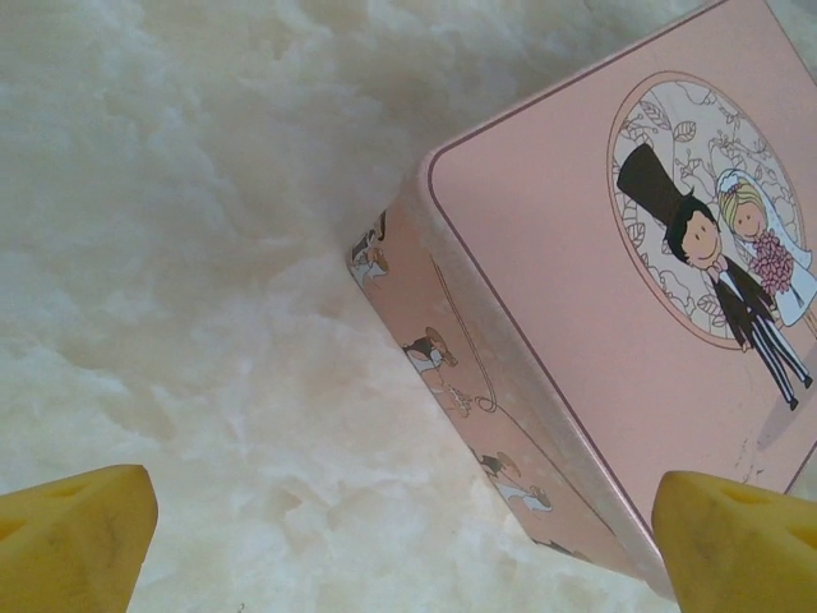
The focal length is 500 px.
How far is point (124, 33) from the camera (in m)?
0.214
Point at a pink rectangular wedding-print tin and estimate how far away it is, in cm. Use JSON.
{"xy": [589, 273], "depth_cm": 17.1}
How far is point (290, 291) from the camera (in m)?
0.219
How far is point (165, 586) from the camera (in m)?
0.179
